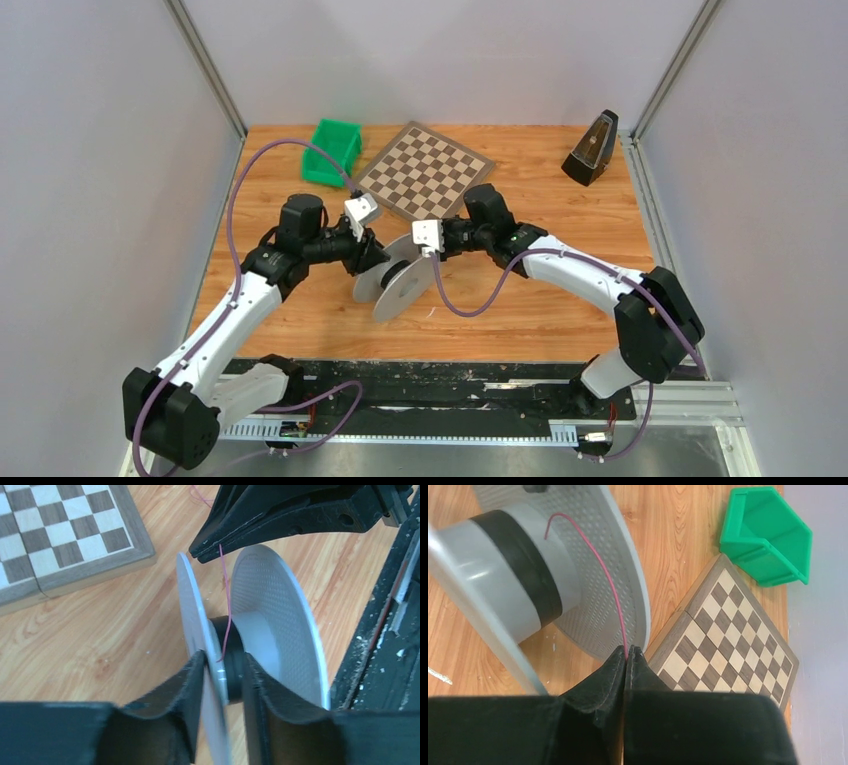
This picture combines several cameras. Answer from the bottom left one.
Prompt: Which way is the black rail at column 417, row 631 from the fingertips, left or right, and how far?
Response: 29.8 centimeters to the right

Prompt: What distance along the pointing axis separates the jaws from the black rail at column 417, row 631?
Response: 15.9 centimeters

